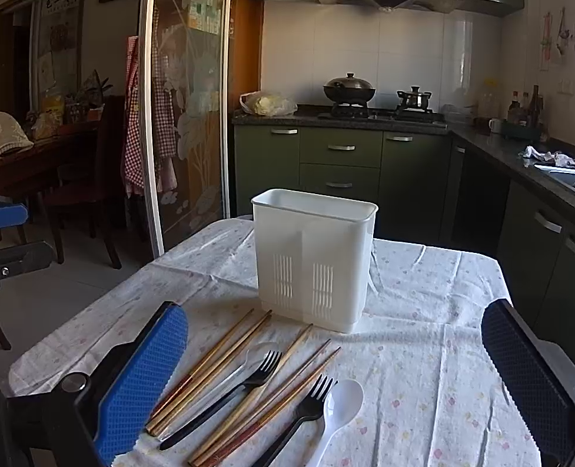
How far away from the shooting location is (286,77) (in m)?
2.415

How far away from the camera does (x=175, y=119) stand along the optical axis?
4.877 feet

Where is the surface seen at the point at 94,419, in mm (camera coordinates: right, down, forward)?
(-48, 46, 71)

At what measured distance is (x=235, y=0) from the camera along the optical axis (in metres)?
1.831

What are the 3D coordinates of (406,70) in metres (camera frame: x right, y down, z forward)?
(0.808, -1.123, 2.229)

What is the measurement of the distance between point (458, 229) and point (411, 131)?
61.5 centimetres

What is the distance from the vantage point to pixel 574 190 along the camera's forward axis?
72.9 cm

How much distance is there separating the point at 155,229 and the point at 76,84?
2.499 m

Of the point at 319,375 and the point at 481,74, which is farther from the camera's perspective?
the point at 481,74

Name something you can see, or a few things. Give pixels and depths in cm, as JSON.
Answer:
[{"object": "white spoon", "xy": [325, 446], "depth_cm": 28.9}, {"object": "clothed table", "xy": [428, 413], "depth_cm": 31.6}]

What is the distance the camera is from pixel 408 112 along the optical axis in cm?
206.6

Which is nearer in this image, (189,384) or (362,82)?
(189,384)

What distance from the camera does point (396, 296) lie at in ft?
1.702

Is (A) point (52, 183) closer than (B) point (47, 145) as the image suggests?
No

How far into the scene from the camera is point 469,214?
1.512 metres

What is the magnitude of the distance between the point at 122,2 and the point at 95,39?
43.5cm

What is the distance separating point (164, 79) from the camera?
133.9 cm

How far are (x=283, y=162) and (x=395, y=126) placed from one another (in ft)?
2.217
